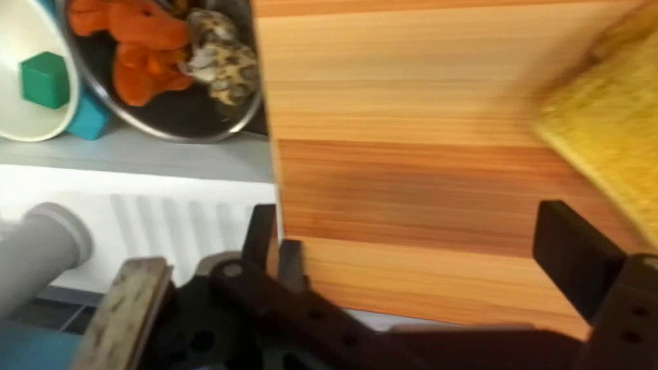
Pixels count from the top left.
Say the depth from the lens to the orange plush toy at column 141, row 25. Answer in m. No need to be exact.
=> 0.28 m
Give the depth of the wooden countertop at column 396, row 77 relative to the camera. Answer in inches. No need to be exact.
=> 8 in
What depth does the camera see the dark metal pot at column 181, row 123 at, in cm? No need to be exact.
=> 31 cm
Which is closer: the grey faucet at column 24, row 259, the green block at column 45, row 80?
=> the grey faucet
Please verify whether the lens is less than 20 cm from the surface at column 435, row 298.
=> no
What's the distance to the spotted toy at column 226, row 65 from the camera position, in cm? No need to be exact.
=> 30 cm
